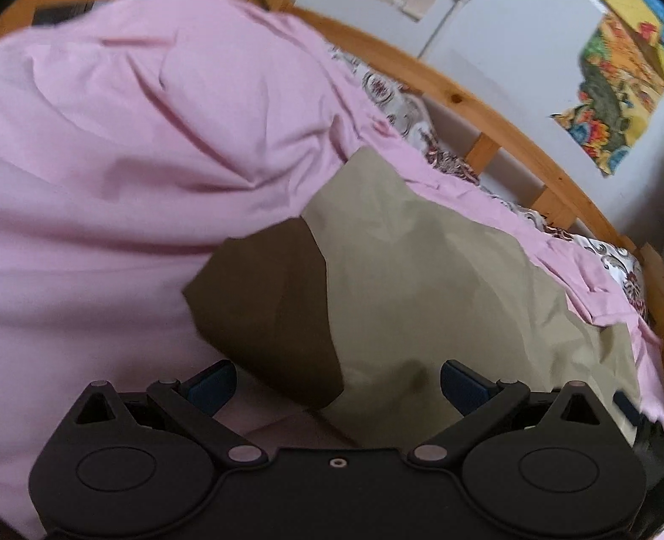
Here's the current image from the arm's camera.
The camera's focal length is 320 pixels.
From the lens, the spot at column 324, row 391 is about 15.0 centimeters away.
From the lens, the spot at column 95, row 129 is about 13.3 centimeters away.
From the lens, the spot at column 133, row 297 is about 13.3 centimeters away.
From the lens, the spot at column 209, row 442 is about 6.1 centimeters away.
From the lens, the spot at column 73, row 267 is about 11.4 centimeters away.
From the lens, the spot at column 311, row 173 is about 33.2 centimeters away.
